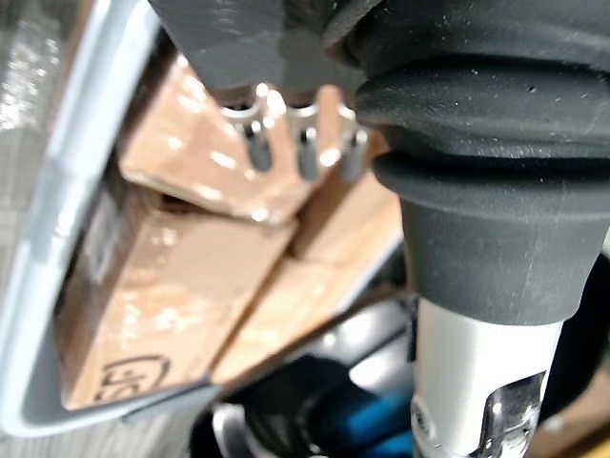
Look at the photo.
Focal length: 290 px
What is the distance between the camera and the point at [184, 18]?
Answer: 7.1 cm
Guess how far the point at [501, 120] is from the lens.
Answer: 5.2 cm
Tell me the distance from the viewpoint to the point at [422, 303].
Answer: 8.1 cm
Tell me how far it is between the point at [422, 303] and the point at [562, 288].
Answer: 3.1 cm
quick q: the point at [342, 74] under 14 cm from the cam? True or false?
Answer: True
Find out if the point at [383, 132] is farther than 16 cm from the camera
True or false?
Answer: False
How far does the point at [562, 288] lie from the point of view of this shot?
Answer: 6.7 cm
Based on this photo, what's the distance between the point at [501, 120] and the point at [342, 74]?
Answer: 4.6 cm
